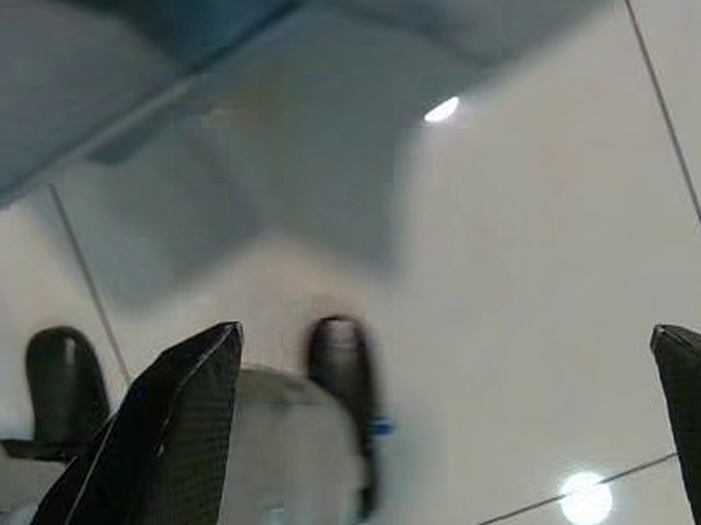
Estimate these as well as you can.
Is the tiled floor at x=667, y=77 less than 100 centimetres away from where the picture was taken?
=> Yes
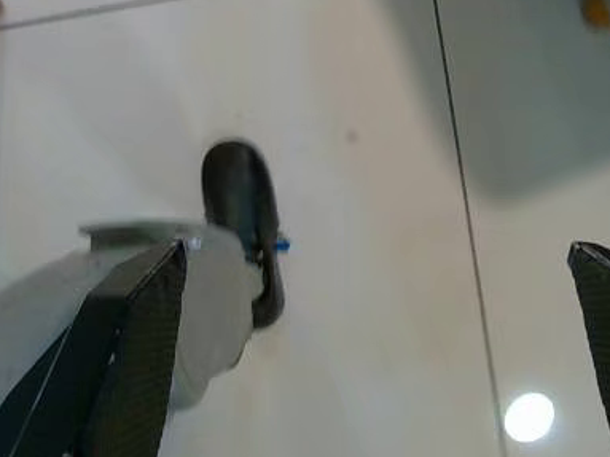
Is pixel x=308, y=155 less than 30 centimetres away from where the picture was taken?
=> No
